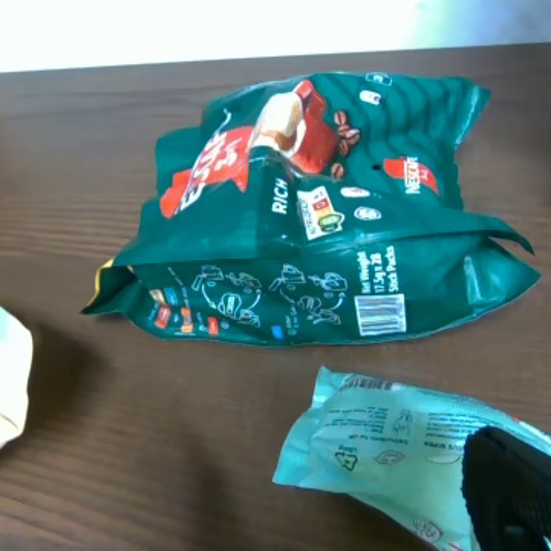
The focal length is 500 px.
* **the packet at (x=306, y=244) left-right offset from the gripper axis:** 4 centimeters to the right
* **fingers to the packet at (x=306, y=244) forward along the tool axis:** 14 centimeters
